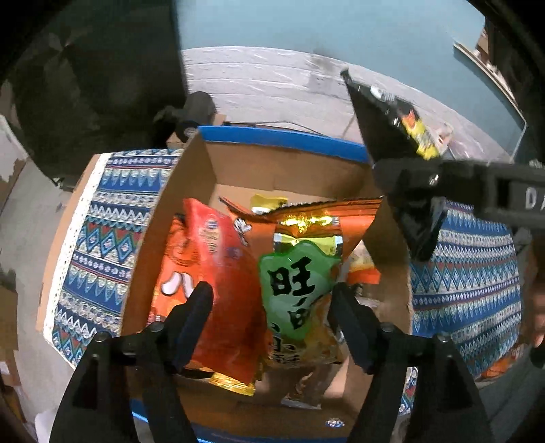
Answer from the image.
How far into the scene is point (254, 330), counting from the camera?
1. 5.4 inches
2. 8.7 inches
1. 5.4 inches
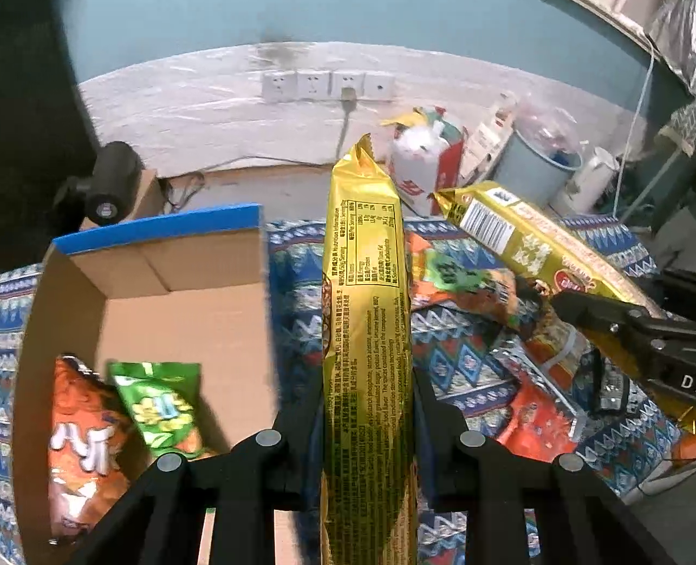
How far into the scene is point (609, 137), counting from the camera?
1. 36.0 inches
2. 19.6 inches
1. 36.0 inches
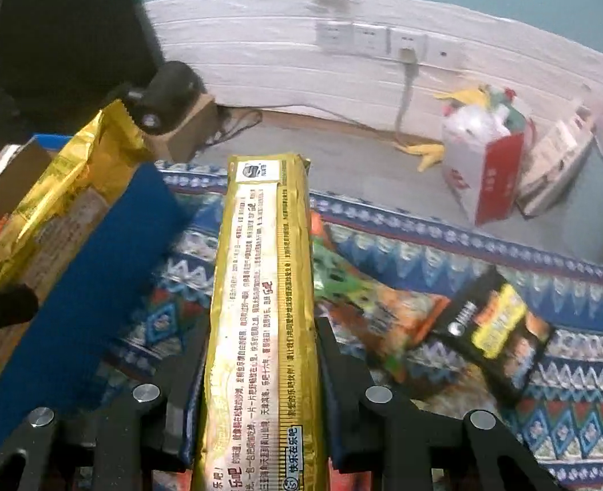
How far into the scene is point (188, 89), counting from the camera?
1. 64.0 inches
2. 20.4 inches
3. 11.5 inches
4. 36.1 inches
4. 36.1 inches
